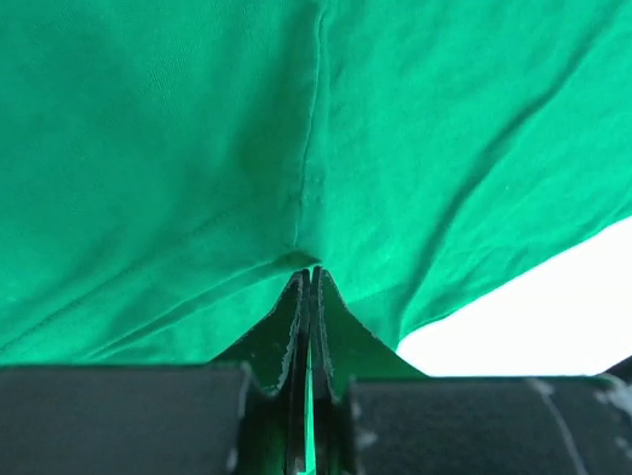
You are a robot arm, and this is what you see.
The point at (556, 221) lies at roughly 23.8cm from the camera.
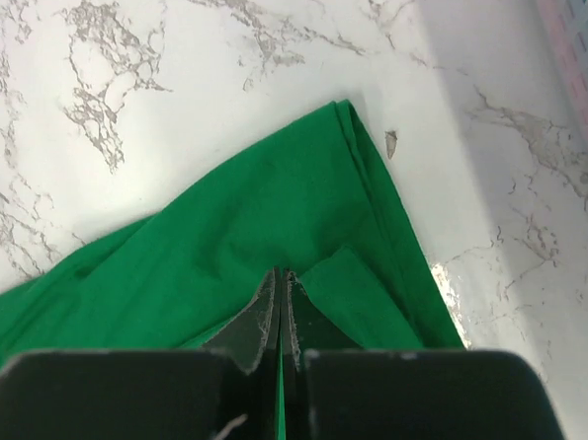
The point at (309, 130) lies at roughly 18.3cm from the camera.
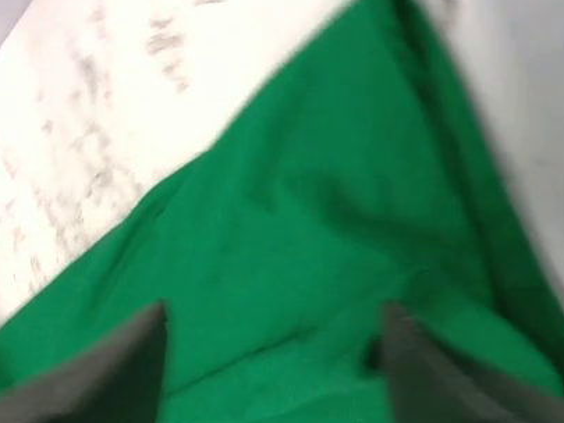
The point at (368, 70) lies at roughly 20.4cm from the camera.
